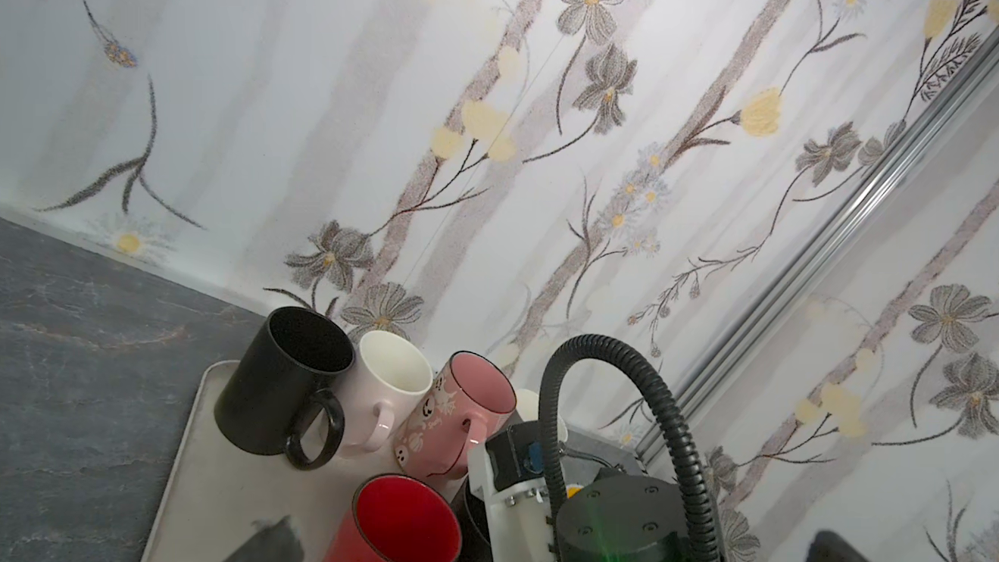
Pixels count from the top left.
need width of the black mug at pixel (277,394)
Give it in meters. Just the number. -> 0.099
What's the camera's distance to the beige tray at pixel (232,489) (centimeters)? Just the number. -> 40.8
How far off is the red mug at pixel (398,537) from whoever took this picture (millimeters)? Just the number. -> 418
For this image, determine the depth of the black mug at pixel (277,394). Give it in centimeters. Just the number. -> 42.7
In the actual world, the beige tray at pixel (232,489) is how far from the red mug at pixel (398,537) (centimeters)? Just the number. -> 13.8
